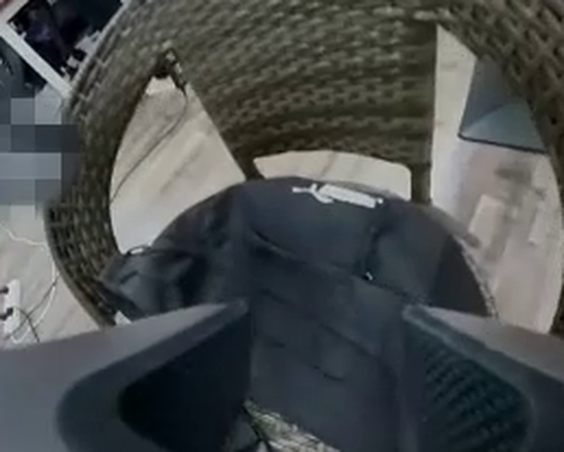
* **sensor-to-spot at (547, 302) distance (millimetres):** 547
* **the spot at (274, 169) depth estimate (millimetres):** 1010
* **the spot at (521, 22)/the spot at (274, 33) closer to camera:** spot at (521, 22)
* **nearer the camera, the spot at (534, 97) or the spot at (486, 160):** spot at (534, 97)
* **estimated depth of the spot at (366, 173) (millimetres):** 861
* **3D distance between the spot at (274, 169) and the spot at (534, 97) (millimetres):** 877
